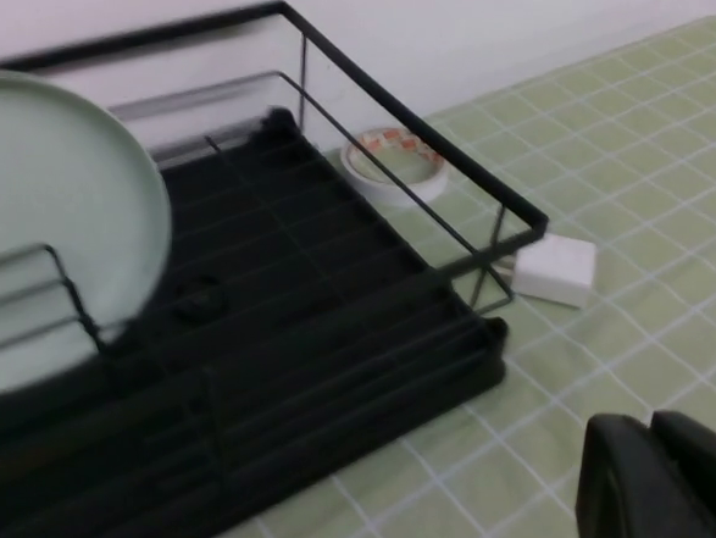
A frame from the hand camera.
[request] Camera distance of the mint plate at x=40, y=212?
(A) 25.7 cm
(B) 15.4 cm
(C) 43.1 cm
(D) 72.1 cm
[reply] C
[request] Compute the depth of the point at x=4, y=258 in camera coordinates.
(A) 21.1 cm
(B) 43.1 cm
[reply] B
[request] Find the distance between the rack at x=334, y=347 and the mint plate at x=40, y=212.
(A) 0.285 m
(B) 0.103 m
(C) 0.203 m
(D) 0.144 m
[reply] C
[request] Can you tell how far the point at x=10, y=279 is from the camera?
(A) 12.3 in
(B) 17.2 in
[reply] B
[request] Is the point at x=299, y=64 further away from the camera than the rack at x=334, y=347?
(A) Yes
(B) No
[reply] A
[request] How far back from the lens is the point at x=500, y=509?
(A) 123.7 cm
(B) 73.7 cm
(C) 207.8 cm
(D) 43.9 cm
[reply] D
